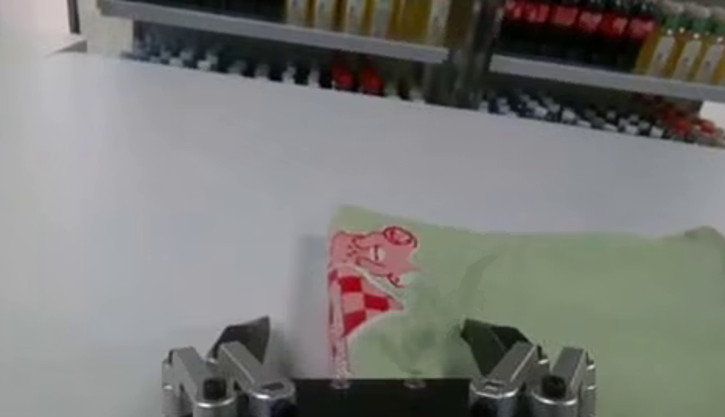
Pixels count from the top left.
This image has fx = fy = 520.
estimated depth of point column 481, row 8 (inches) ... 48.6
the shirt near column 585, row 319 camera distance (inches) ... 11.0
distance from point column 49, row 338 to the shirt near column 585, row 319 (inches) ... 10.3
